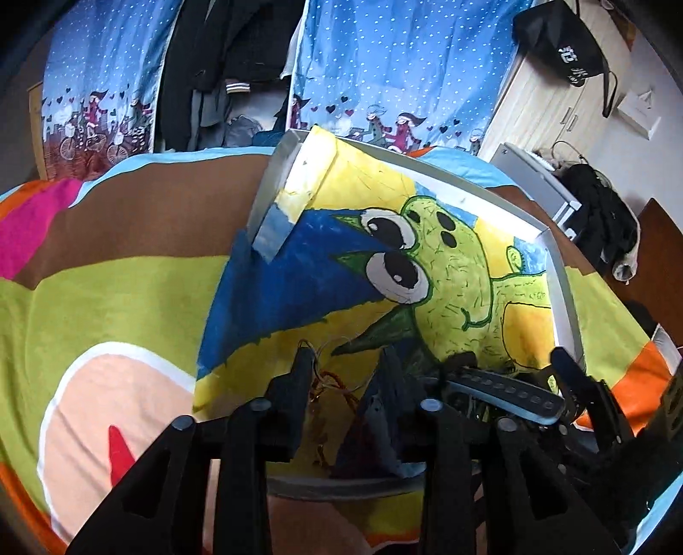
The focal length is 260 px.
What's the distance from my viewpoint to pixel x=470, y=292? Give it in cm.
Roughly 21.2 cm from the viewpoint.
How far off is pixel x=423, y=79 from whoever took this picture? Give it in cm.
Maybe 54.5 cm.
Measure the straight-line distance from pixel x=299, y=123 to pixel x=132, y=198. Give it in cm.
approx 60.2 cm
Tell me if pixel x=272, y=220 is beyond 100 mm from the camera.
yes
